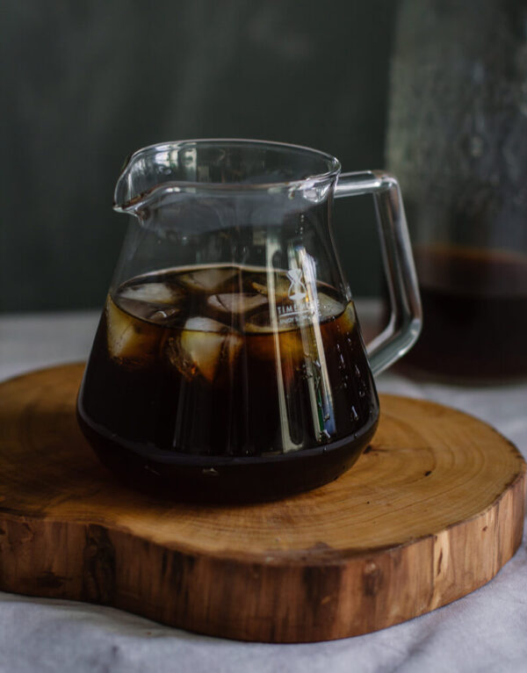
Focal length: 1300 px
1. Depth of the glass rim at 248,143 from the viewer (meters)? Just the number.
0.506
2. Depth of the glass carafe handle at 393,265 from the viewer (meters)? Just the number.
0.538
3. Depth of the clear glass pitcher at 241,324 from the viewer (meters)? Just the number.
0.449
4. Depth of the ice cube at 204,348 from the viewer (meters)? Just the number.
0.449
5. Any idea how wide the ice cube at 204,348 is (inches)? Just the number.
1.0
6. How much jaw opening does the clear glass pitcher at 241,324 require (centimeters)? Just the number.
10.5
